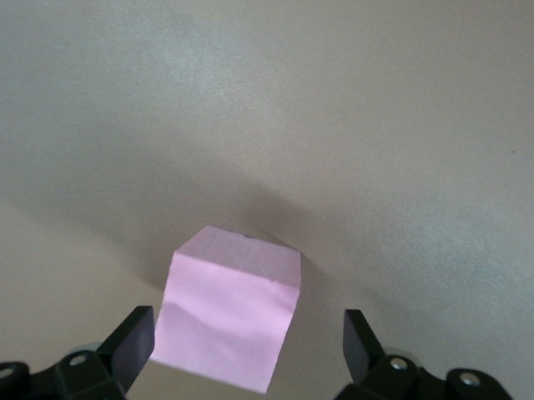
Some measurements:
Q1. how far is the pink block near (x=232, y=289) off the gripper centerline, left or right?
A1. left: 7 mm

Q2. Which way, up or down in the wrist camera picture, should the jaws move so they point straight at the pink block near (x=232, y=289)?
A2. up

